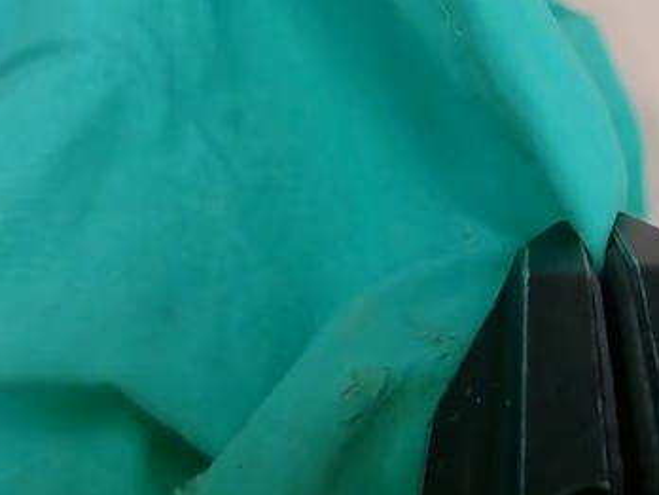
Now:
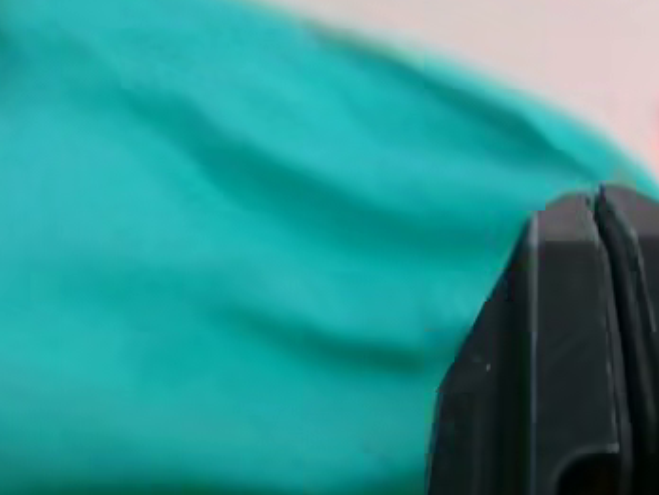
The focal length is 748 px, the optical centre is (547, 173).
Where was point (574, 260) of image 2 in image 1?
on the gripper
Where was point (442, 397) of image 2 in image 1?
on the gripper
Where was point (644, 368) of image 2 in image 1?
on the gripper
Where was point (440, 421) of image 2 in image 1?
on the gripper
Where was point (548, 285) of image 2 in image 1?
on the gripper
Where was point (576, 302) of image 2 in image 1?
on the gripper
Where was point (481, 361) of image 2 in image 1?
on the gripper
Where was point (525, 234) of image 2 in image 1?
on the gripper
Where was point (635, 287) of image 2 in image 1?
on the gripper
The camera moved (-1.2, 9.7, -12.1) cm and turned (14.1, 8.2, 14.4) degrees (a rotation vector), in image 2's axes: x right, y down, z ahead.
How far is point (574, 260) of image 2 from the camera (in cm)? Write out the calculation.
Match in image 1: it moves with the camera, so can't triangulate
Estimated depth ≈ 7.1 cm
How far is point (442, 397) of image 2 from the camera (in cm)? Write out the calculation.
Match in image 1: it moves with the camera, so can't triangulate
Estimated depth ≈ 6.2 cm
